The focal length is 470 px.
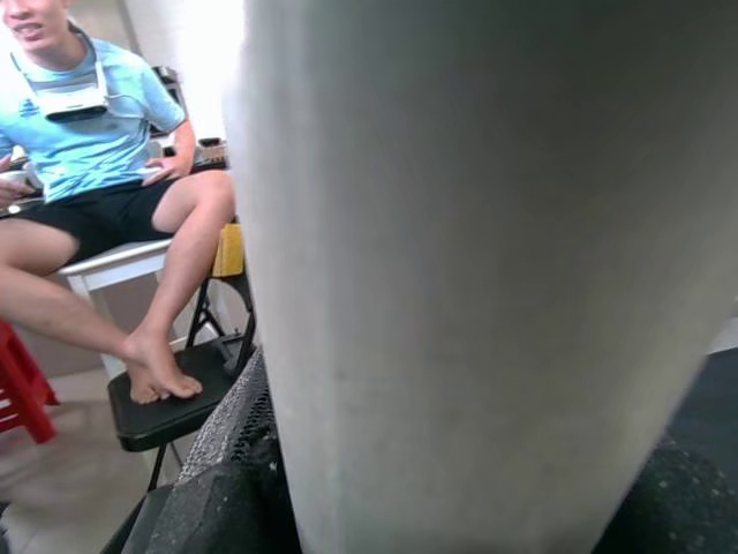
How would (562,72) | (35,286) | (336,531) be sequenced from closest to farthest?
(562,72), (336,531), (35,286)

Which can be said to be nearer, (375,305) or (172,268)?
(375,305)

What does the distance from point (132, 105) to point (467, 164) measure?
4.830 ft

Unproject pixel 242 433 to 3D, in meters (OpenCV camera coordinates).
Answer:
(-0.017, 0.023, 0.065)

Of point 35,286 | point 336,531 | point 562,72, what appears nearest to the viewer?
point 562,72

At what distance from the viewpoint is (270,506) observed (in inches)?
2.43

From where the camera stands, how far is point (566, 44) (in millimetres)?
39

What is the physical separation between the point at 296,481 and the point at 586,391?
3.9 cm

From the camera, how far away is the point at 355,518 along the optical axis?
6.2 centimetres

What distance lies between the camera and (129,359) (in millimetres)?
1110

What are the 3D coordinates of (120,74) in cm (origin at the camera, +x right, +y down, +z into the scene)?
(-66.1, -53.2, 125.6)

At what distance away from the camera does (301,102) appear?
0.046 m

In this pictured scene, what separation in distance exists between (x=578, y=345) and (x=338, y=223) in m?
0.029

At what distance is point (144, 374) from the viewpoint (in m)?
1.108

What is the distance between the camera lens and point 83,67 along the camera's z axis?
118.2cm

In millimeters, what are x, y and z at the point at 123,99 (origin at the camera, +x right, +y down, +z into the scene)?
(-659, -468, 1269)

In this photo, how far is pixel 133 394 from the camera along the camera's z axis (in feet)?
3.657

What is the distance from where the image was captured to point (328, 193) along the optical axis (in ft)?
0.159

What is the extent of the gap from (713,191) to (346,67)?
1.42 inches

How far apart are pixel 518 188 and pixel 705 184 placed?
0.017 m

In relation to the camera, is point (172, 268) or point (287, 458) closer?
point (287, 458)

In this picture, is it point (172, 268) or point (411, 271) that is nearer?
point (411, 271)

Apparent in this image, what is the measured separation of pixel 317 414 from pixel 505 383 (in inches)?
0.94
